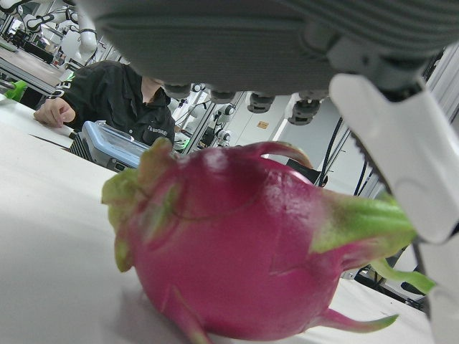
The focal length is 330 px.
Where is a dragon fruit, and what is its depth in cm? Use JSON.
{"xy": [239, 249], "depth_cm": 14.1}
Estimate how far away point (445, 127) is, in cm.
7.2
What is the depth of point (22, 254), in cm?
16.0
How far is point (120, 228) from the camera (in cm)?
16.0
